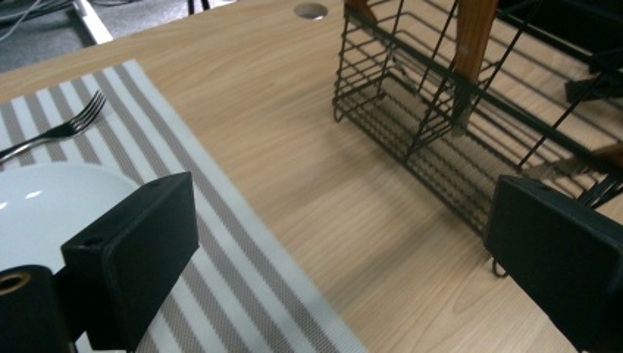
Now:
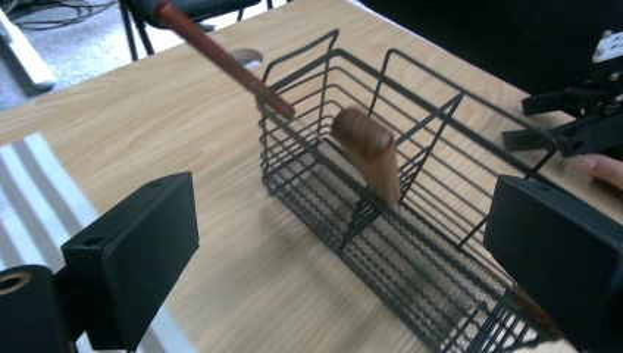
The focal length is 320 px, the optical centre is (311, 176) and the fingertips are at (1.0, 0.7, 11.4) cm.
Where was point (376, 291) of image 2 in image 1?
[442, 199]
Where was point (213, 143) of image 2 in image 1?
[284, 77]
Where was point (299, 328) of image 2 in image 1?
[362, 226]
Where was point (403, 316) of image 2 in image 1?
[467, 220]
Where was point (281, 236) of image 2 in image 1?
[345, 154]
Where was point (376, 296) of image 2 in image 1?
[441, 203]
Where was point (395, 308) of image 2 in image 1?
[459, 213]
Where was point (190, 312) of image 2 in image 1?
[265, 204]
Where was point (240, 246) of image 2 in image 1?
[308, 158]
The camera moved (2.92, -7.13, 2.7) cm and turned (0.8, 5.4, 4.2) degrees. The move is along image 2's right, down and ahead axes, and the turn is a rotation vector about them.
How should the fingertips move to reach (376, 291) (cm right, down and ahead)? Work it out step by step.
In image 1: (442, 199)
Lens distortion: small
With the camera's turn undone = (442, 199) rotated by (-0.8, -5.4, -4.2) degrees = (410, 194)
Disparity in y = 194 - 291 = -97 px
Pixels from centre = 194 - 176 = 18 px
Depth = (focal length * move down - pixels from centre * move ahead) / disparity = (320 * (-7.13) - 18 * 2.7) / (-97) = (-2281.6 - 48.6) / (-97) = -2330.2 / (-97) = 24.0 cm
Right of the camera = (x - centre x) * depth / focal length = (376 - 311) * 24.0 / 320 = 4.9 cm
Down from the camera = (y - centre y) * depth / focal length = (291 - 176) * 24.0 / 320 = 8.6 cm
Offset = (right, down, depth) - fingertips = (4.9, 8.6, 24.0) - (1.0, 0.7, 11.4) = (3.9, 7.9, 12.6) cm
If I closed now, would that point be between the fingertips? no
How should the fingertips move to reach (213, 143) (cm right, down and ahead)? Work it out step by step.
In image 1: (284, 77)
Lens distortion: small
With the camera's turn undone = (284, 77) rotated by (-0.8, -5.4, -4.2) degrees = (246, 84)
Disparity in y = 84 - 143 = -59 px
Pixels from centre = 84 - 176 = -92 px
Depth = (focal length * move down - pixels from centre * move ahead) / disparity = (320 * (-7.13) - (-92) * 2.7) / (-59) = (-2281.6 - (-248.4)) / (-59) = -2033.2 / (-59) = 34.5 cm
Right of the camera = (x - centre x) * depth / focal length = (213 - 311) * 34.5 / 320 = -10.6 cm
Down from the camera = (y - centre y) * depth / focal length = (143 - 176) * 34.5 / 320 = -3.6 cm
Offset = (right, down, depth) - fingertips = (-10.6, -3.6, 34.5) - (1.0, 0.7, 11.4) = (-11.6, -4.3, 23.1) cm
If I closed now, would that point be between the fingertips? no
